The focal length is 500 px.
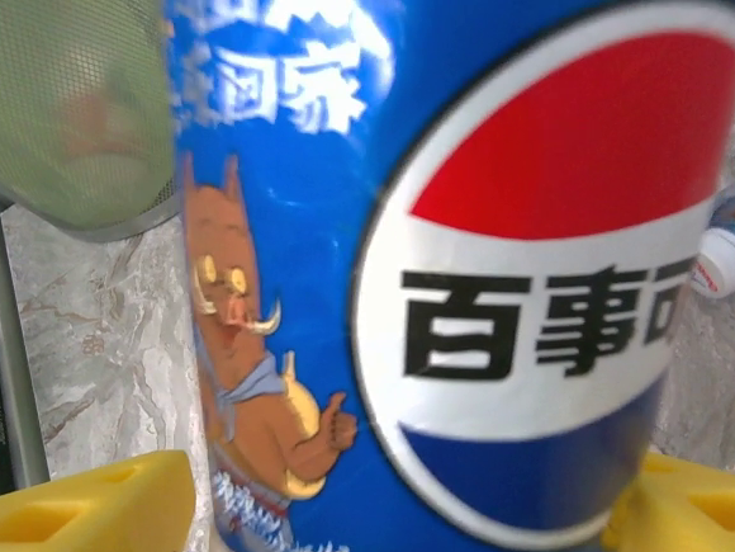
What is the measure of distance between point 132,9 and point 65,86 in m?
0.07

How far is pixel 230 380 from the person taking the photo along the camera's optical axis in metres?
0.06

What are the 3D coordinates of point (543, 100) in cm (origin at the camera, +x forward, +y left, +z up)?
(4.2, -1.5, 1.5)

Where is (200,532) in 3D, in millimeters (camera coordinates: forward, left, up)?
(275, 93, -143)

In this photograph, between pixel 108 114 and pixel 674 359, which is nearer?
pixel 674 359

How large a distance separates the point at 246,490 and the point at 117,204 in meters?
0.39

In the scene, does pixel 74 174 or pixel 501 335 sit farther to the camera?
pixel 74 174

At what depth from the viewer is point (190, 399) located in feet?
1.06

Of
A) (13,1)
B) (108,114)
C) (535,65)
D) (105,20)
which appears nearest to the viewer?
(535,65)

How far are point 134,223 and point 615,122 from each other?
431mm

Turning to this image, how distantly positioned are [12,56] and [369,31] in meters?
0.34

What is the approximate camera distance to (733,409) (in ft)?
0.75

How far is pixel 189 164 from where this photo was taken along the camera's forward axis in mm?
55

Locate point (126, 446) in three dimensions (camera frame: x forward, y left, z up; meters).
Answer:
(0.320, 0.156, -0.110)

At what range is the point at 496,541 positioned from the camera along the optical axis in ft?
0.18

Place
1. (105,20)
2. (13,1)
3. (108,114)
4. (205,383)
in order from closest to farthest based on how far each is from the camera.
(205,383) → (13,1) → (105,20) → (108,114)

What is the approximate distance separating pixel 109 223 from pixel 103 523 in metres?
0.40

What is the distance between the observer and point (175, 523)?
88 millimetres

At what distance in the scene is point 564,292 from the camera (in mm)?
48

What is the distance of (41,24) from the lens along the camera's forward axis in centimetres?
28.7

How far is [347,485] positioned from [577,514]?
0.092 ft

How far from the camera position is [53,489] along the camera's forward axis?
7.4cm

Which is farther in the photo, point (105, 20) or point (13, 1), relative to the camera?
point (105, 20)
